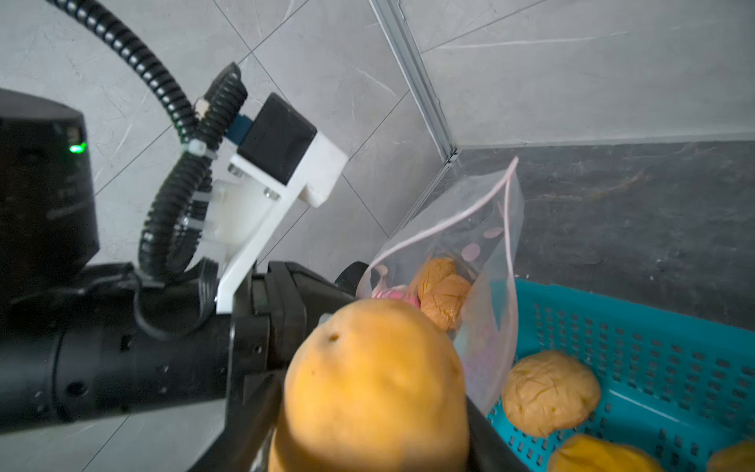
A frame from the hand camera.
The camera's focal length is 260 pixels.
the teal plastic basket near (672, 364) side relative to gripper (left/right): Right
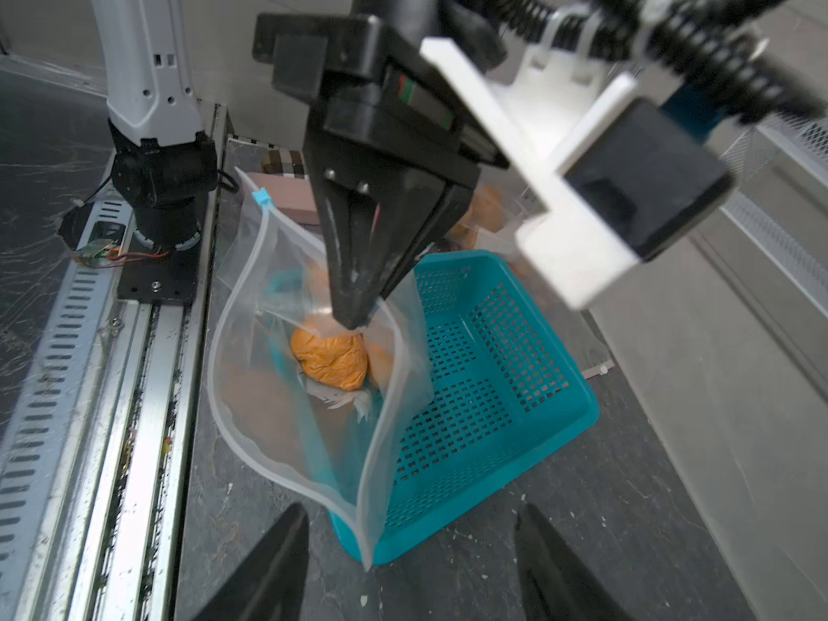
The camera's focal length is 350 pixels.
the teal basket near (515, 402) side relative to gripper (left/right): Right
